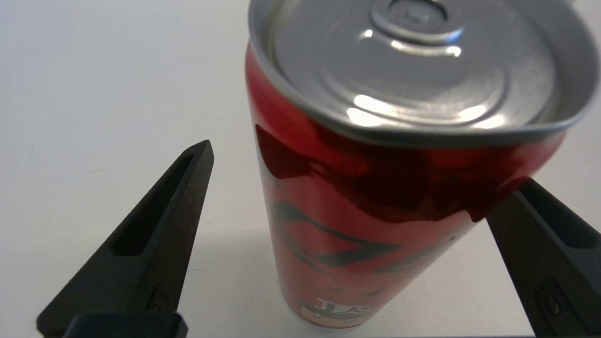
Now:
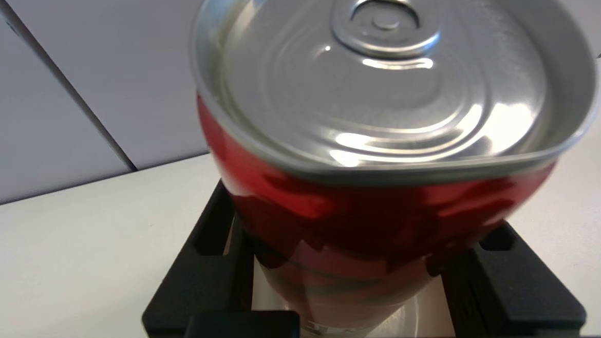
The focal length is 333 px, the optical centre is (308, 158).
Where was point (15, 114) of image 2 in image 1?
out of view
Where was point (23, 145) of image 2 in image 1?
out of view
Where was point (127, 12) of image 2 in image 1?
out of view
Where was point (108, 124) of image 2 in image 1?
out of view
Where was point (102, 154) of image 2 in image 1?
out of view
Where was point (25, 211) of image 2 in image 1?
out of view
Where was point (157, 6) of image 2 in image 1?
out of view
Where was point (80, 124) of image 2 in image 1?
out of view
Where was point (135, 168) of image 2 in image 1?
out of view
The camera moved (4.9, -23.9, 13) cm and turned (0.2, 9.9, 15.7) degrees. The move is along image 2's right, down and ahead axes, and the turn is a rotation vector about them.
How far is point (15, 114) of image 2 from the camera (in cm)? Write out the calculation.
In image 1: out of view, so can't triangulate
Depth ~ 16.8 cm
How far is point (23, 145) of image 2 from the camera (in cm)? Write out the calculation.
In image 1: out of view, so can't triangulate
Depth ~ 18.6 cm
